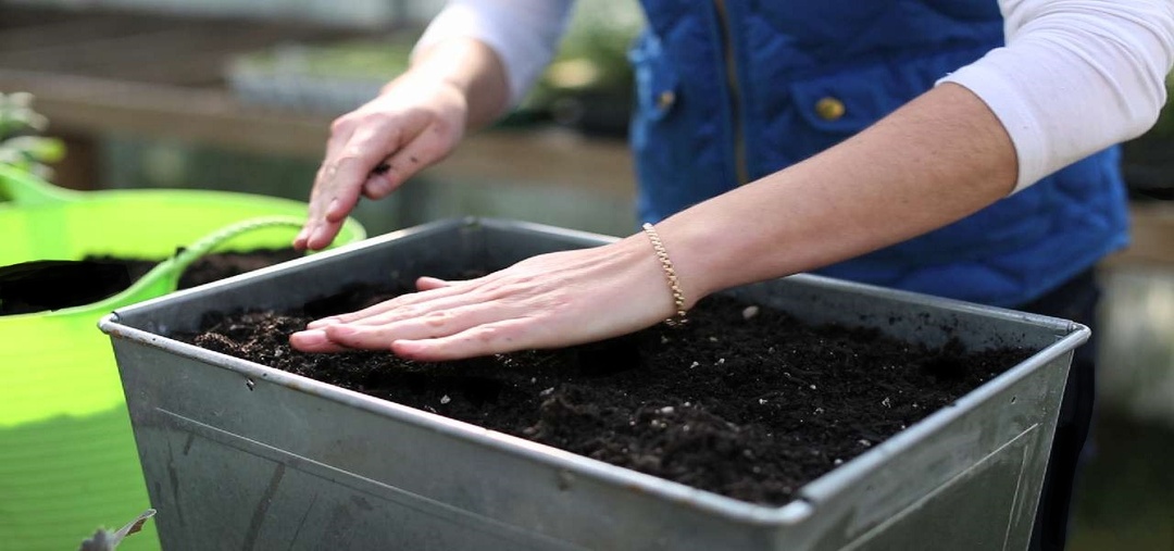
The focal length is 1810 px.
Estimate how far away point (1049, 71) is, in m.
0.896
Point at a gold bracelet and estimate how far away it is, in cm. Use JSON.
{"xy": [669, 275], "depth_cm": 88.2}
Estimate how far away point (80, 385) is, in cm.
96.9
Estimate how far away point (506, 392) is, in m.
0.872
